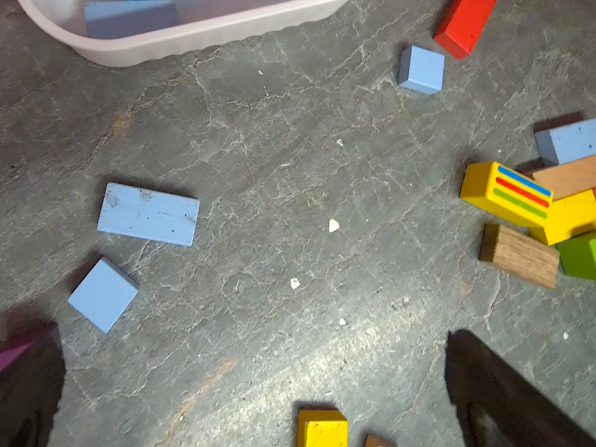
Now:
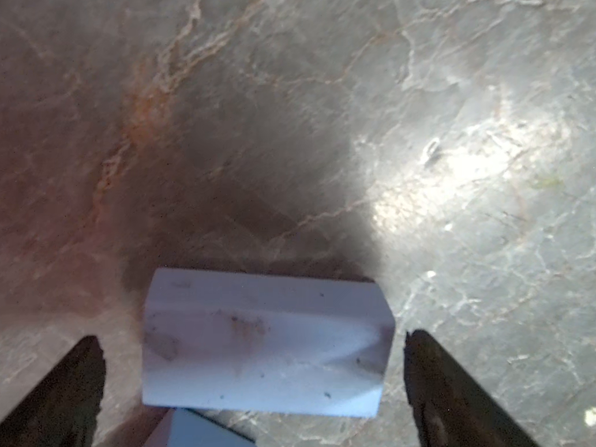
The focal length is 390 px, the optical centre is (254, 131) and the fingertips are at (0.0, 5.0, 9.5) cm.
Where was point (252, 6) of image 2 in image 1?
[161, 95]
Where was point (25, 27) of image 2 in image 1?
[86, 90]
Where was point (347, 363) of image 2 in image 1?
[182, 217]
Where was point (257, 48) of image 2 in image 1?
[161, 107]
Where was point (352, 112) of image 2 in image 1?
[191, 132]
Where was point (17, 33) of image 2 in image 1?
[82, 91]
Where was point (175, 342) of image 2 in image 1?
[117, 199]
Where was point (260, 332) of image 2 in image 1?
[150, 197]
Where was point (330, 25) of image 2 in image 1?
[185, 103]
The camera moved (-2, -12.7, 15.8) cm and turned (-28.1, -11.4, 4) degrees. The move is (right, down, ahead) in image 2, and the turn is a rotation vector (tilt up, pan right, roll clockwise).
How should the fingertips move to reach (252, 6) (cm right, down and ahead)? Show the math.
In image 1: (161, 95)
Lens distortion: small
Without the rotation = (161, 95) rotated by (28.1, 11.4, -4) degrees = (222, -116)
Shift in y = -116 - 6 = -122 px
Pixels from centre = -116 - 131 = -247 px
Depth = (focal length * move down - pixels from centre * move ahead) / shift = (390 * (-12.7) - (-247) * 15.8) / (-122) = (-4953 - (-3902.6)) / (-122) = -1050.4 / (-122) = 8.6 cm
Right of the camera ≈ 0.0 cm
Down from the camera ≈ -2.6 cm
Offset = (right, down, depth) - fingertips = (0.0, -2.6, 8.6) - (0.0, 5.0, 9.5) = (0.0, -7.6, -0.9) cm
Between the fingers? no
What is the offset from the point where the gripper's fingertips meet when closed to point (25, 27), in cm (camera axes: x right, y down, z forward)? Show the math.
In image 1: (86, 90)
Lens distortion: small
Without the rotation = (86, 90) rotated by (28.1, 11.4, -4) degrees = (142, -110)
Shift in y = -110 - 27 = -137 px
Pixels from centre = -110 - 131 = -241 px
Depth = (focal length * move down - pixels from centre * move ahead) / shift = (390 * (-12.7) - (-241) * 15.8) / (-137) = (-4953 - (-3807.8)) / (-137) = -1145.2 / (-137) = 8.4 cm
Right of the camera = (x - centre x) * depth / focal length = (25 - 254) * 8.4 / 390 = -4.9 cm
Down from the camera = (y - centre y) * depth / focal length = (27 - 131) * 8.4 / 390 = -2.2 cm
Offset = (right, down, depth) - fingertips = (-4.9, -2.2, 8.4) - (0.0, 5.0, 9.5) = (-4.9, -7.2, -1.1) cm
Between the fingers? no
